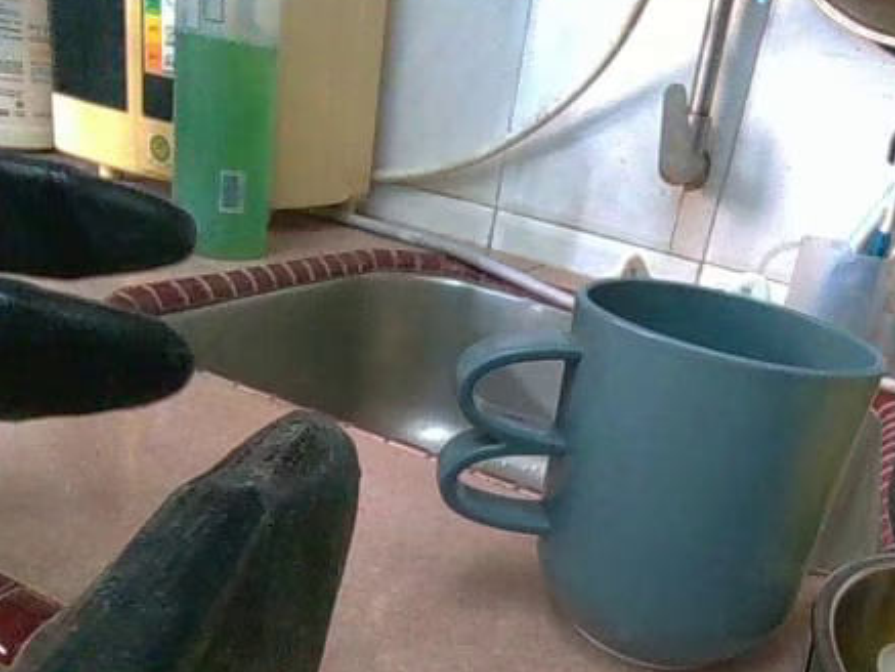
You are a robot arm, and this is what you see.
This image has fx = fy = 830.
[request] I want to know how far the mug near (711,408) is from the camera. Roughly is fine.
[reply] Roughly 19 centimetres.
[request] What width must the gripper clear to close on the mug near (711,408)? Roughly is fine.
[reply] The mug near (711,408): about 10 centimetres.
